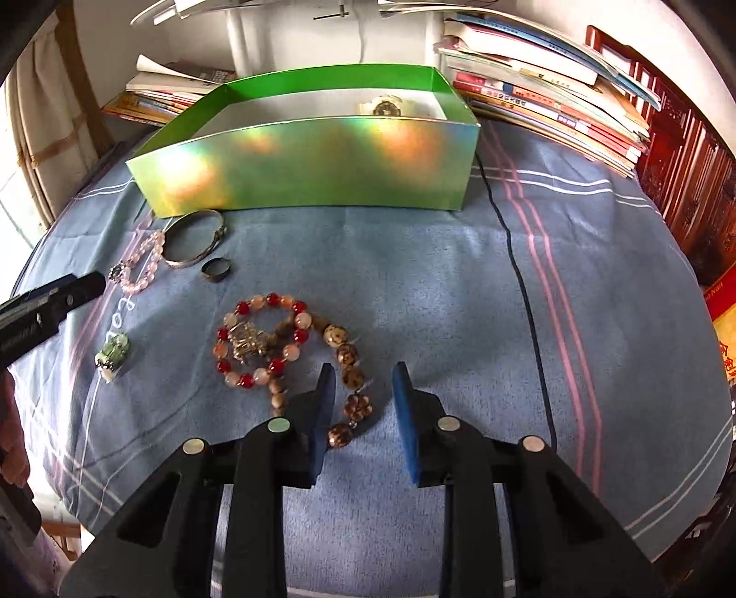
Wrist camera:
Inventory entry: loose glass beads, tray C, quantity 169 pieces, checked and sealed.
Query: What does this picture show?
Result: A black gripper is held over a cloth-covered table with beaded jewellery, rings and an open box on it.
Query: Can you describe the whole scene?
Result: A table covered with a blue cloth with white and pink stripes holds beaded bracelets, a metal bangle, a dark ring and a small green ornament. Behind them is an open, shiny green box with a small item inside, with stacks of books and papers on either side. Black gripper jaws reach in from the bottom, and part of a hand and another dark device show at the left edge.
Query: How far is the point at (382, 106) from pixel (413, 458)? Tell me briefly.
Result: Close to 12.2 inches.
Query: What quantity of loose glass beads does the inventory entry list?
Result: The entry lists 169 pieces.
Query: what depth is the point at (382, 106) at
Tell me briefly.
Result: 9.9 inches.
